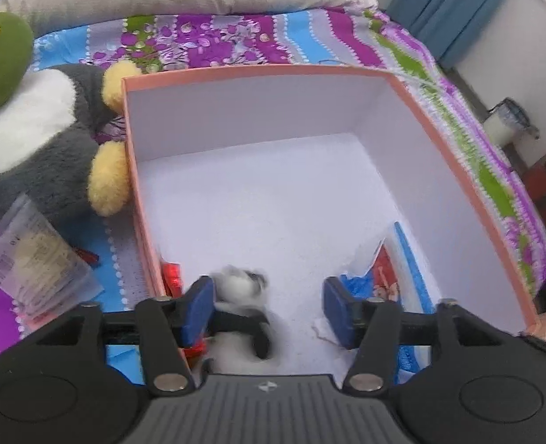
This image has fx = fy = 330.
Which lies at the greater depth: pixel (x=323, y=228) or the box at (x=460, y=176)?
Pixel (x=323, y=228).
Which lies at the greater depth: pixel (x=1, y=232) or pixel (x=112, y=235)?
Pixel (x=112, y=235).
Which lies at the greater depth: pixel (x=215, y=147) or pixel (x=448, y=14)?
Pixel (x=448, y=14).
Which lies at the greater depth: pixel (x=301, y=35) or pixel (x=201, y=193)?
Pixel (x=301, y=35).
